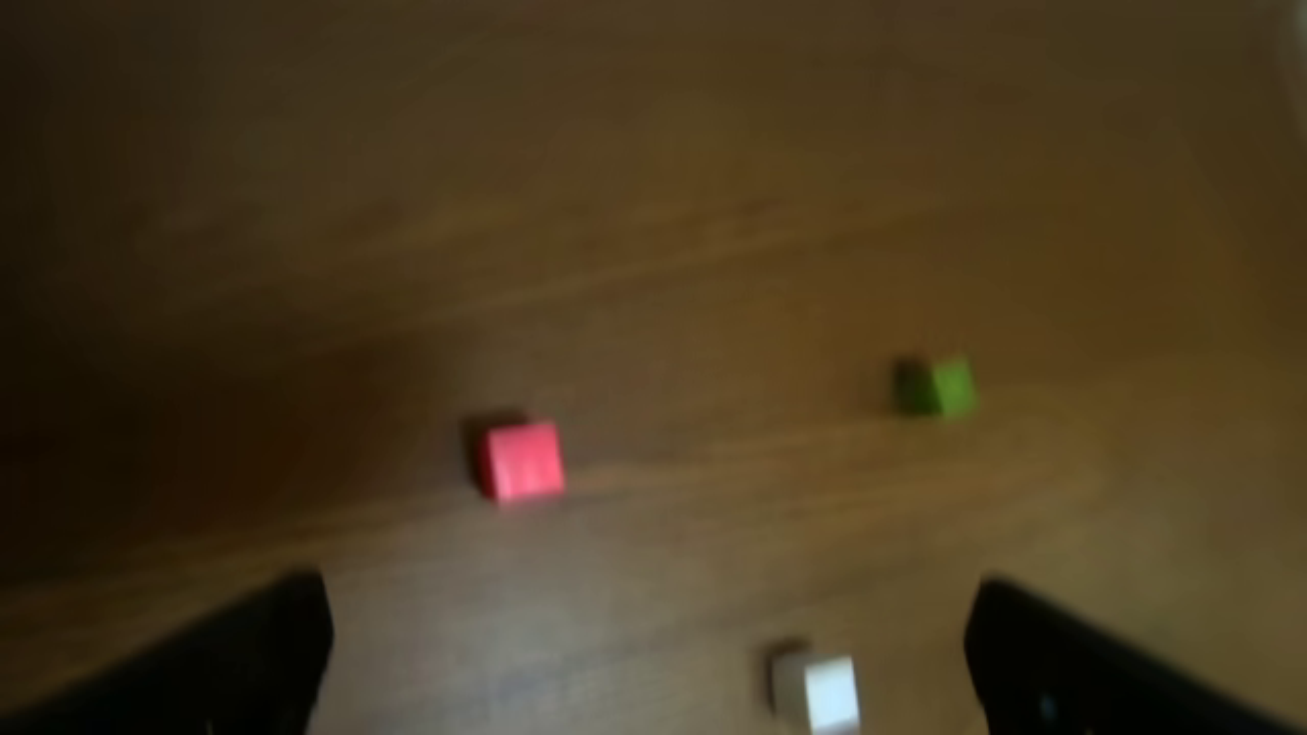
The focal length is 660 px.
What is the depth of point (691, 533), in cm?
29.4
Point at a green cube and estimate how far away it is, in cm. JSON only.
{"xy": [938, 384], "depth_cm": 34.5}
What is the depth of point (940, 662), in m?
0.33
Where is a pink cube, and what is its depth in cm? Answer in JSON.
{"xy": [521, 460], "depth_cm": 24.9}
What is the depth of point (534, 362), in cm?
28.3
